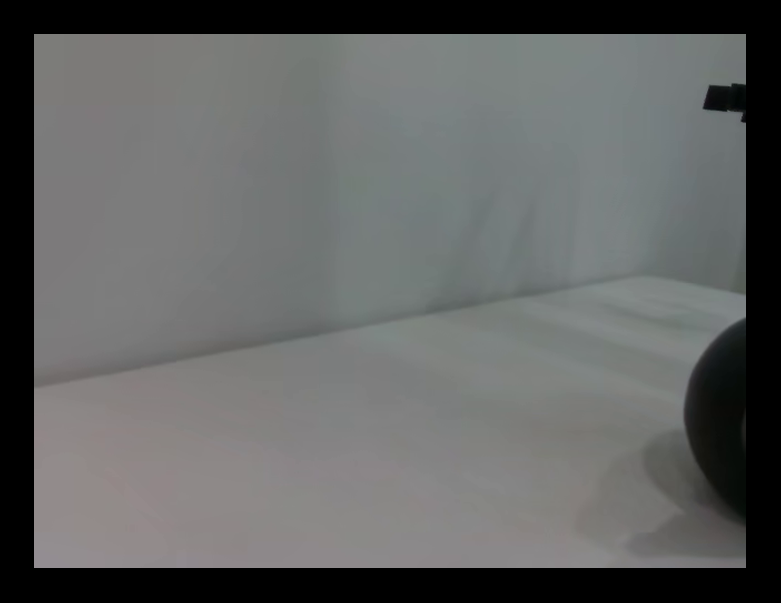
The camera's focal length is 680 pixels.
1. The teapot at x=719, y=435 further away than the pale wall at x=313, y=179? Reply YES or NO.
NO
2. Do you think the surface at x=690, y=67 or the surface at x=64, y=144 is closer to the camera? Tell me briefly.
Closer: the surface at x=64, y=144
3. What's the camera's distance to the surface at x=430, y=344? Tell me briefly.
Depth: 526mm.
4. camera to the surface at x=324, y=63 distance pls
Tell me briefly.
466mm.
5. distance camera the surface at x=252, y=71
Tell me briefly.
I'd say 434mm.
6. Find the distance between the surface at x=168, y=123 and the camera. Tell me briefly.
It's 413mm away.
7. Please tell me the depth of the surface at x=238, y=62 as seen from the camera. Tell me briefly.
Close to 425mm.
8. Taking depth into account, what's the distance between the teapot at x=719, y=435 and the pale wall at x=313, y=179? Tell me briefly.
The distance is about 308mm.
